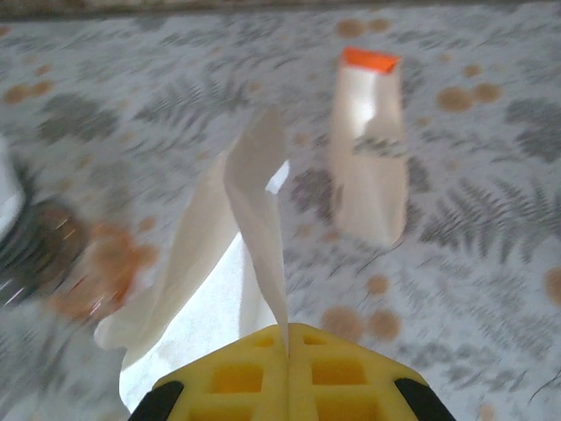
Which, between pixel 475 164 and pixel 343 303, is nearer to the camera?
pixel 343 303

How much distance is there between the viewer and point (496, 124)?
398mm

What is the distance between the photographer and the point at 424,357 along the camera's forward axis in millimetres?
309

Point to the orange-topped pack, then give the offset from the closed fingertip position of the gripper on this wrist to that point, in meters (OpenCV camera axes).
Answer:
[368, 167], offset (0.095, -0.084, 0.291)

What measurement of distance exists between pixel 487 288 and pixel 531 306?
0.04 m

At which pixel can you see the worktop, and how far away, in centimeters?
[491, 263], 33.5 centimeters

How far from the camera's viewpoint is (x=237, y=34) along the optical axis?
50.4 centimetres

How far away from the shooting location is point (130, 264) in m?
0.38

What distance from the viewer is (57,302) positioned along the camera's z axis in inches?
14.42

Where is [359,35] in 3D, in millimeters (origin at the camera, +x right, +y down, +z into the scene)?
(108, -246, 478)

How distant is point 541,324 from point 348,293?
17.5 cm

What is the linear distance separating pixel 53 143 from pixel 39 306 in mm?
220

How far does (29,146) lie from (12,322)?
0.24m

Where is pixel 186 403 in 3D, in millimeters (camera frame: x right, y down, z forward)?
(-16, 32, 57)

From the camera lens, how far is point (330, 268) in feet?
1.15

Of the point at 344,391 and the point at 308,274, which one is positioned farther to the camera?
the point at 308,274

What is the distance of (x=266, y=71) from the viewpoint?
469 mm

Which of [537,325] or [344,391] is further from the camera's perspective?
[537,325]

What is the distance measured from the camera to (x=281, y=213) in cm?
38.1
